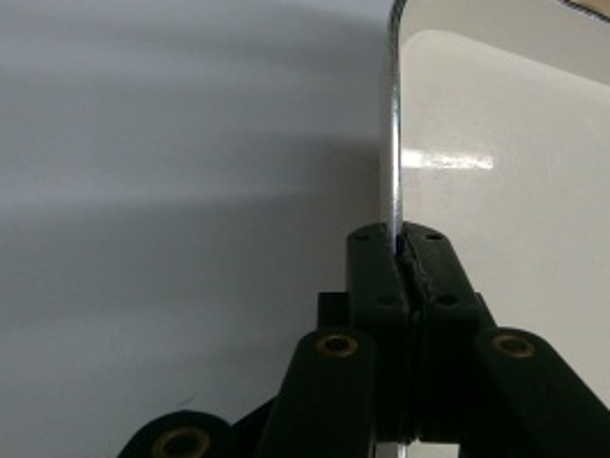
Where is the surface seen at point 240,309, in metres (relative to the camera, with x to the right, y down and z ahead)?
(-0.019, 0.024, 0.149)

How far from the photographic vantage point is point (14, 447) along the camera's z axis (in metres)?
0.12

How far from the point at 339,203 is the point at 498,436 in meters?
0.12

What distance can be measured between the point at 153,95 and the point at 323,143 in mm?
57

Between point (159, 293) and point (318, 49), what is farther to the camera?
point (318, 49)

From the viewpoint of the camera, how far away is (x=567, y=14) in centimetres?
17.9

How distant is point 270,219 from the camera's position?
0.527 feet

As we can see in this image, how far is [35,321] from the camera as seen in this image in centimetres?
13.0

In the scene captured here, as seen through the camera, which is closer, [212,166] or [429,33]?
[212,166]

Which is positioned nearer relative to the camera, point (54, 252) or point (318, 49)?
point (54, 252)

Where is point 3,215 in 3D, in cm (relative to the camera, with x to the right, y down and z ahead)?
(-7.7, -0.3, 13.5)

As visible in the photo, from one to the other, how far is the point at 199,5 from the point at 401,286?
13.3 centimetres

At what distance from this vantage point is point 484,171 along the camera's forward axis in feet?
0.58

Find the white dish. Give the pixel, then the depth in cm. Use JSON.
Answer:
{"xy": [599, 245], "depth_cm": 18.3}

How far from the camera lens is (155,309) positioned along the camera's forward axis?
0.462 feet

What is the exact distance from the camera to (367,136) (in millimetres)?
184

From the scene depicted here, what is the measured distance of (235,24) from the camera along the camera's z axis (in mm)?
176

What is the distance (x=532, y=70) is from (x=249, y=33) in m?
0.11
